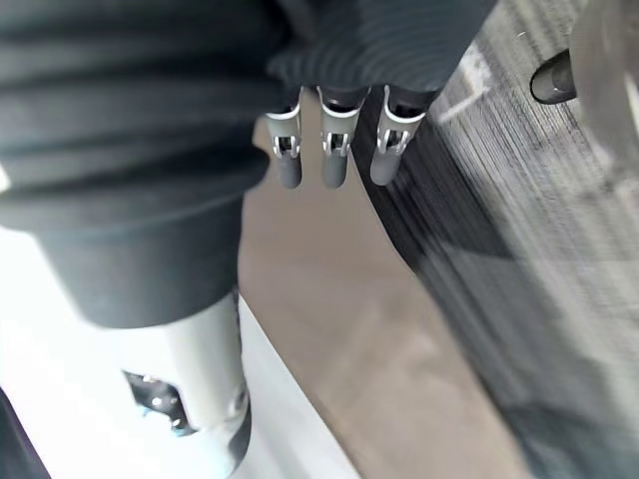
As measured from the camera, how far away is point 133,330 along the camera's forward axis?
7.4 centimetres

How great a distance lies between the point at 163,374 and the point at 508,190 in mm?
764

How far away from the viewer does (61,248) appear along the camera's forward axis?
0.199 feet

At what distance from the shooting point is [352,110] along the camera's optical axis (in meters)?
0.12

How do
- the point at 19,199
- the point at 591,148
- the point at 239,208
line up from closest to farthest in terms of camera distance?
the point at 19,199 < the point at 239,208 < the point at 591,148

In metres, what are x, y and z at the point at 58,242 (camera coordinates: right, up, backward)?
(-0.051, 0.002, -0.060)

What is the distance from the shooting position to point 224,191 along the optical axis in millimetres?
63

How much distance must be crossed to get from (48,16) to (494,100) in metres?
0.75

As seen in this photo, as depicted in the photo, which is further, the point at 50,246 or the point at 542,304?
the point at 542,304

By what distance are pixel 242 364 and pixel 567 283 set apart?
824mm

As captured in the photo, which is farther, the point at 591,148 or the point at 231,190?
the point at 591,148

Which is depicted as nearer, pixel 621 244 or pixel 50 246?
pixel 50 246

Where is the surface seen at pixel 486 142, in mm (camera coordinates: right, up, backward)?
(376, 234, -646)

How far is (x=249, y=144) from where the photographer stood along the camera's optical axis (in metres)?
0.07

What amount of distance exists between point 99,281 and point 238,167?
39 mm

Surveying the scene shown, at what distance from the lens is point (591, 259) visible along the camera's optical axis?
0.63 metres

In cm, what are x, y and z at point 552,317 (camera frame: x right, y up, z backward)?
(58.1, -16.1, -72.3)

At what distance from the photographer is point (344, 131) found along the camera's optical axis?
13.8cm

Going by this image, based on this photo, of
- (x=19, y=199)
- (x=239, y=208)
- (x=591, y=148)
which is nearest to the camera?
(x=19, y=199)

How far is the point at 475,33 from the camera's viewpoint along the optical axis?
0.06m

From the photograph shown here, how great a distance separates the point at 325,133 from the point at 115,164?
0.10 meters

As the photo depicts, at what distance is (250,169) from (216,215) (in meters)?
0.01

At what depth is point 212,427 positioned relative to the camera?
113 millimetres
